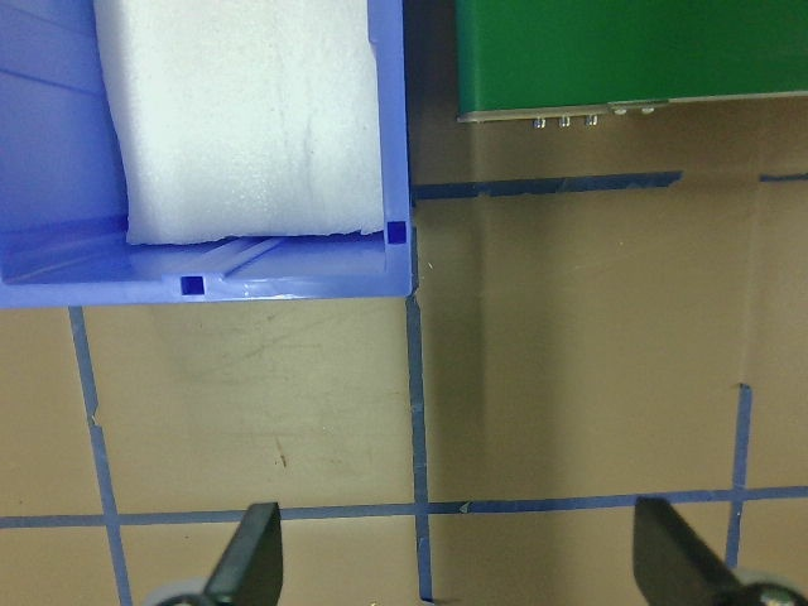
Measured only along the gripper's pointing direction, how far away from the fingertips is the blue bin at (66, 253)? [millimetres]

165

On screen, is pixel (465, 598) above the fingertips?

no

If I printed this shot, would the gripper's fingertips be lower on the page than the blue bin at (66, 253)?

yes

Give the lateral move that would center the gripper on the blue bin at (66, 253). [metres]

0.199 to the left

